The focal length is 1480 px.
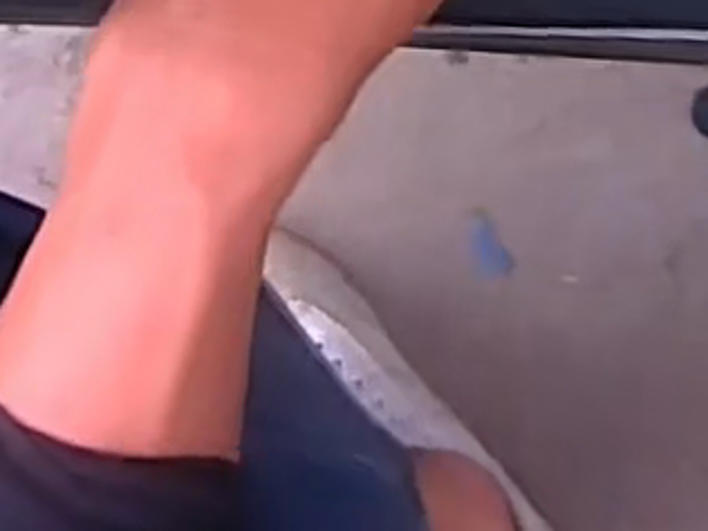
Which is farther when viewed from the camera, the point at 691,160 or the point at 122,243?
the point at 691,160

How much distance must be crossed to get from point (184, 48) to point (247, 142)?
25 millimetres

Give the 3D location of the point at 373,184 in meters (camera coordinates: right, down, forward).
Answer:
(0.011, -0.045, 0.816)

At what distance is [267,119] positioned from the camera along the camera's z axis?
32.5 cm

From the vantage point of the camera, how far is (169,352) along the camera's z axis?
0.33 m

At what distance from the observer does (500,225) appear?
31.62 inches

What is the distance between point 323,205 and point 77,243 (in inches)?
19.18

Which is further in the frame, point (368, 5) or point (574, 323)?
point (574, 323)

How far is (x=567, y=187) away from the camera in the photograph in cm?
79.4

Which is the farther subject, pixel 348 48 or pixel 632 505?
pixel 632 505

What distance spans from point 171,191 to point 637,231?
51.1 centimetres

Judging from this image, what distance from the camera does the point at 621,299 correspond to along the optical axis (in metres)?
0.81

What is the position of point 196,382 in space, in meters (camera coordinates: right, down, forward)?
(-0.036, 0.027, 0.344)

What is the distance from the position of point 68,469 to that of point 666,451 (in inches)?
21.05

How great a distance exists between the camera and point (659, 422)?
81.1 cm

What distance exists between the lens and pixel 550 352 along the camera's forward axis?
2.670ft

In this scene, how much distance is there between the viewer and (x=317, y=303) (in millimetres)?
771

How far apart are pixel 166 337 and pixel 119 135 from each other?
4.7 cm

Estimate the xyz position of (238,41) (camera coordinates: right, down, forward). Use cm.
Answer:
(-2.5, -4.9, 32.2)

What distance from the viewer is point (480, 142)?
31.33 inches

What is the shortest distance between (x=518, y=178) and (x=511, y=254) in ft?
0.14
